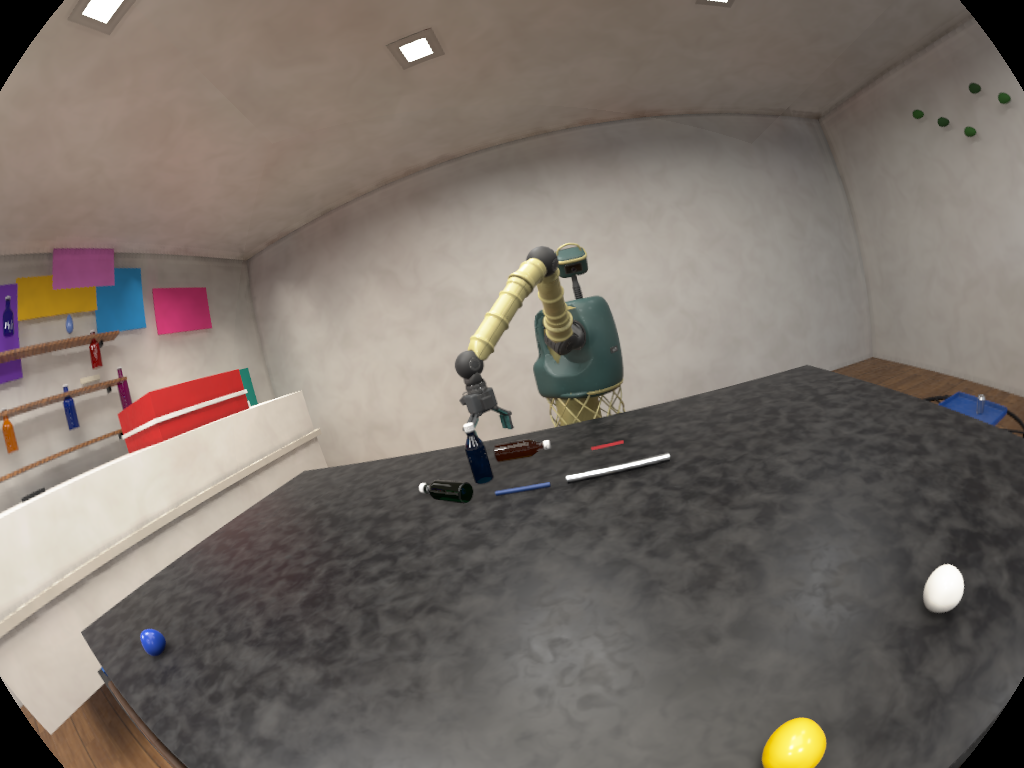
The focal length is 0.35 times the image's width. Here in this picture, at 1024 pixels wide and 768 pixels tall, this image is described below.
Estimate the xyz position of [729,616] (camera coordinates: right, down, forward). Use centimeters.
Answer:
(25.7, 27.5, 30.1)

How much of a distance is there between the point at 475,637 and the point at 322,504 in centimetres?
80.1

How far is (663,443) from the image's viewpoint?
0.842 metres

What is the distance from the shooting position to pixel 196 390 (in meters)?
1.753

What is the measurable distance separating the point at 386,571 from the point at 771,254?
4.630 meters

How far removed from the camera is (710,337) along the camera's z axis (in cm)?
353.2

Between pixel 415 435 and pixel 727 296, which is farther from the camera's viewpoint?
pixel 415 435

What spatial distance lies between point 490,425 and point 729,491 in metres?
3.567

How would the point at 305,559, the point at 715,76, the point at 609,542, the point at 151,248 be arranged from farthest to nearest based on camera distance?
the point at 151,248 → the point at 715,76 → the point at 305,559 → the point at 609,542

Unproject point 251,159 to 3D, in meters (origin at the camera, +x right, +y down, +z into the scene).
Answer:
(-2.263, -1.950, 2.059)

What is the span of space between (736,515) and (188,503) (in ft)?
8.098

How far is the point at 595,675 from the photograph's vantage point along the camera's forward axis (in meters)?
0.290

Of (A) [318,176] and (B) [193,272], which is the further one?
(B) [193,272]

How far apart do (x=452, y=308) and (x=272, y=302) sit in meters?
2.737

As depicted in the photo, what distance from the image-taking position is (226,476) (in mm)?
1749

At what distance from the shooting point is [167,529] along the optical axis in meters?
1.191

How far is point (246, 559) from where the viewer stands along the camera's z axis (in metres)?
0.662

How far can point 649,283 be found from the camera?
3516mm

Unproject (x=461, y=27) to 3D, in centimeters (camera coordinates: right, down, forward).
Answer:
(-33.2, -234.4, 147.8)

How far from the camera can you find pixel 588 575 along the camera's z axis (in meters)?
0.466

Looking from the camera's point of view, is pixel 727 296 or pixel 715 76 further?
pixel 727 296

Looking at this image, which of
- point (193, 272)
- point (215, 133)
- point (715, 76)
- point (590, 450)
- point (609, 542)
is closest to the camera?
point (609, 542)

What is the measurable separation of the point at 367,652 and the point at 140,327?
4264mm
